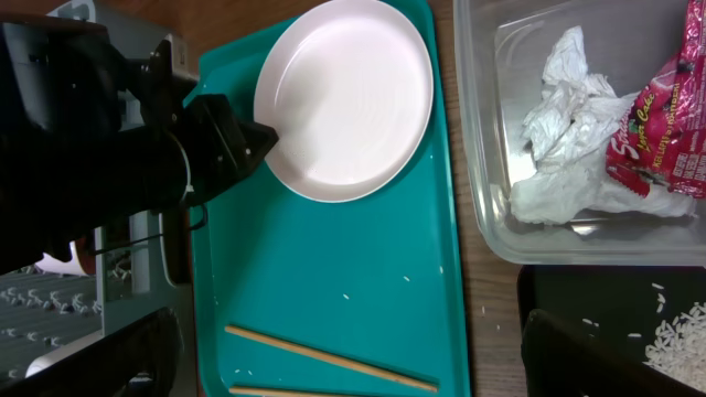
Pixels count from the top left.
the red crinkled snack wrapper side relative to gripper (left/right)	right
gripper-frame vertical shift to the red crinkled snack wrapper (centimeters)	1.6 up
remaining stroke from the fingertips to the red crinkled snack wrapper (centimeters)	12.4
